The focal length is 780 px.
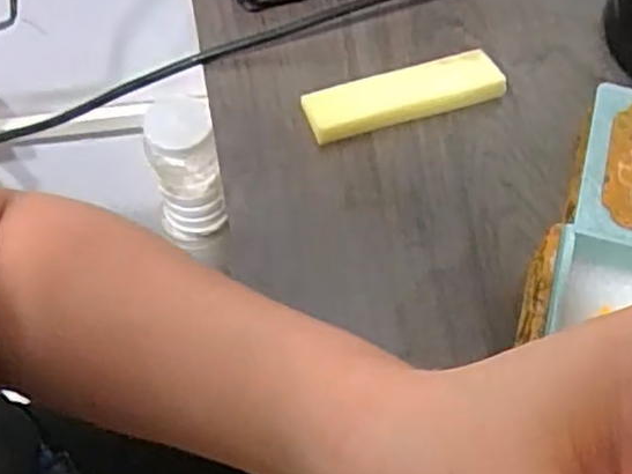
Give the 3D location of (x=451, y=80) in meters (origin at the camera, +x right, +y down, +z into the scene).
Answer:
(0.083, -0.094, 0.474)

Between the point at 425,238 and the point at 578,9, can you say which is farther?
the point at 578,9

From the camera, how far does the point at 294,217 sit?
0.445m

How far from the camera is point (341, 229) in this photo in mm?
438

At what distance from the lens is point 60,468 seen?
0.467 metres

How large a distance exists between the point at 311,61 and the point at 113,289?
0.275m

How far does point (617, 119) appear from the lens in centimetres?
43.7

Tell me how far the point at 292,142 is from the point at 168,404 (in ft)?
0.813

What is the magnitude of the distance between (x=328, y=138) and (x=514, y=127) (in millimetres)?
116

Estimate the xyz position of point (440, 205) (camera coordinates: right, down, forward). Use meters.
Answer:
(0.073, -0.018, 0.448)

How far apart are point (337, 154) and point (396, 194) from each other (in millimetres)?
45

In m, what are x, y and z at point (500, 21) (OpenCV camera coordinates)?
(0.127, -0.146, 0.536)

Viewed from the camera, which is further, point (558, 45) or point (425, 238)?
point (558, 45)

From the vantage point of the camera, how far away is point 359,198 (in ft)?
1.463

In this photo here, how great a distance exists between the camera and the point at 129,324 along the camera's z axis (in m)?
0.253

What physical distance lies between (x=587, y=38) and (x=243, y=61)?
0.729 ft

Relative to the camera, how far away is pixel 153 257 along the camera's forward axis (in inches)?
11.13

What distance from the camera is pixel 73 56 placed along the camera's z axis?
30.69 inches

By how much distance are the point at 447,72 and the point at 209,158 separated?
0.381 meters

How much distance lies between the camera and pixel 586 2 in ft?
1.699
